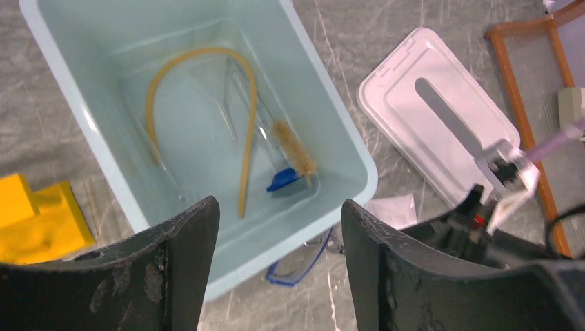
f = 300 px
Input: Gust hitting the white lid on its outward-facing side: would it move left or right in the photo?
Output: left
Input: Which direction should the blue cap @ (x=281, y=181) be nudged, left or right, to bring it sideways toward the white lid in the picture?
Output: right
